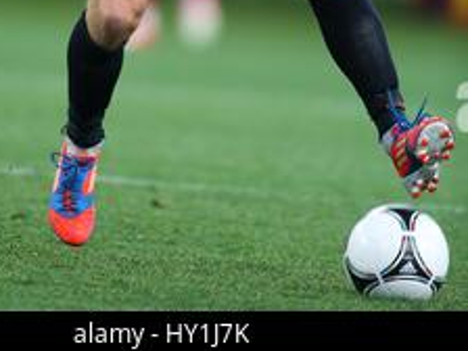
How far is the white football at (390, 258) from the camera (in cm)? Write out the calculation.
Edges: (343, 252), (449, 252)
Actual size ≈ 29.9 cm
Apparent size = 449 − 343 = 106 px
Focal length ≈ 4000 px
Depth = focal length × actual size ÷ apparent size = 4000 × 29.9 ÷ 106 = 1128.3 cm
